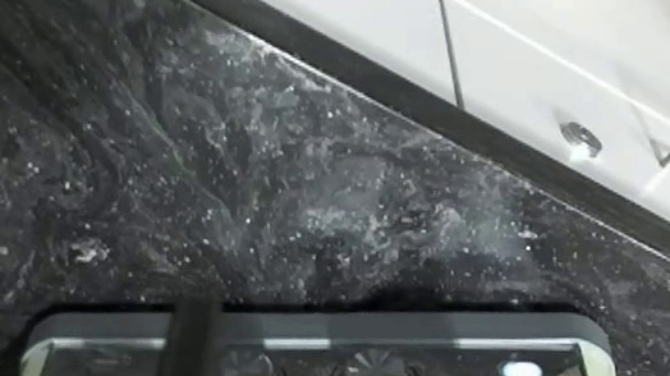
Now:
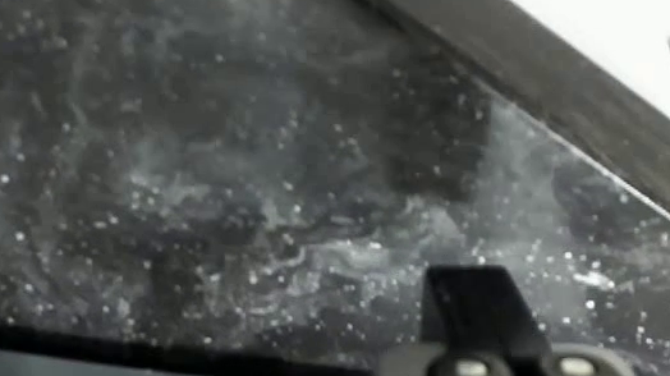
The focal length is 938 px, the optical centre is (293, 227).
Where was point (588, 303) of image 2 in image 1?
[527, 247]
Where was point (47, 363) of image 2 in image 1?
[268, 316]
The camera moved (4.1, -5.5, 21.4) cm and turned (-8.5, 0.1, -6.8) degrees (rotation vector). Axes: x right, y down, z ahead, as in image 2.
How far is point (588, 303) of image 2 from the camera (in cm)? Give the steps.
In image 1: (527, 247)
Lens distortion: small
With the camera's turn undone = (527, 247) rotated by (8.5, -0.1, 6.8) degrees = (531, 135)
Parallax in y = 135 - 303 = -168 px
Pixels from centre = 135 - 227 = -92 px
Depth = (focal length * move down - pixels from centre * move ahead) / parallax = (938 * (-5.5) - (-92) * 21.4) / (-168) = (-5159 - (-1968.8)) / (-168) = -3190.2 / (-168) = 19.0 cm
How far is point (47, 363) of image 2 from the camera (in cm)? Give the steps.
In image 1: (268, 316)
Lens distortion: small
With the camera's turn undone = (268, 316) rotated by (8.5, -0.1, 6.8) degrees = (264, 173)
Parallax in x = 264 - 47 = 217 px
Pixels from centre = 264 - 293 = -29 px
Depth = (focal length * move right - pixels from centre * move ahead) / parallax = (938 * 4.1 - (-29) * 21.4) / 217 = (3845.8 - (-620.6)) / 217 = 4466.4 / 217 = 20.6 cm
